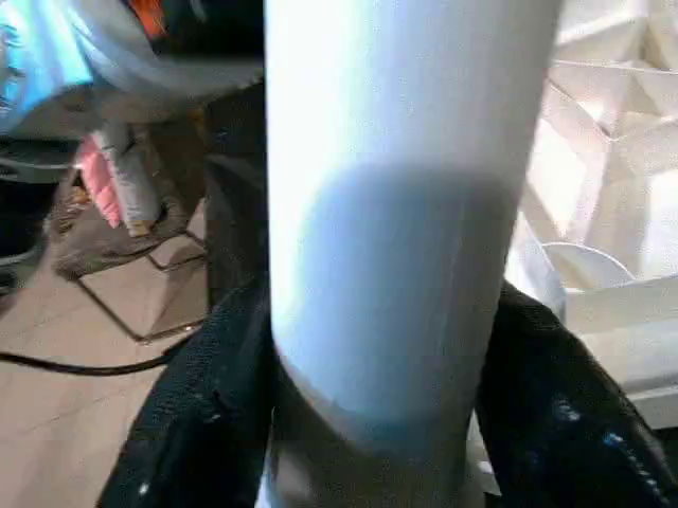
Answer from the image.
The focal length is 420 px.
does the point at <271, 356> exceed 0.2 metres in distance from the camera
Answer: Nope
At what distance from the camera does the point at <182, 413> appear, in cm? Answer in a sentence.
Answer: The point at <182, 413> sits 6.1 centimetres from the camera.
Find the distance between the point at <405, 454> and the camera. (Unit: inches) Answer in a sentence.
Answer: The distance between the lens and the point at <405, 454> is 2.9 inches.
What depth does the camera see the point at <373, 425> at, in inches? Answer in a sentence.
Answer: Relative to the camera, the point at <373, 425> sits at a depth of 2.8 inches.
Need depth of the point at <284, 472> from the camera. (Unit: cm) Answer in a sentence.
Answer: The range from the camera to the point at <284, 472> is 8.1 centimetres.
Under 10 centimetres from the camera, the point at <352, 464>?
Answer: Yep
